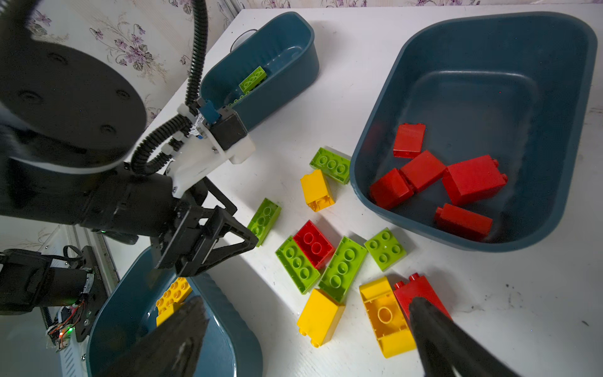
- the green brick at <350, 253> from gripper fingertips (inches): 7
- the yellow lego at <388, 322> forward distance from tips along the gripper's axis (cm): 6
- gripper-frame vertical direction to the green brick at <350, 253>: down
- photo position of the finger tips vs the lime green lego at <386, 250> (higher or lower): lower
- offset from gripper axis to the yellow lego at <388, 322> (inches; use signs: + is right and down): (3, 4)
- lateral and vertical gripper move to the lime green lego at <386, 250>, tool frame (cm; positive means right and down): (9, 7)
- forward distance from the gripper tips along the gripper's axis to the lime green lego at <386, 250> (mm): 111
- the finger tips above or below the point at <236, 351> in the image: above
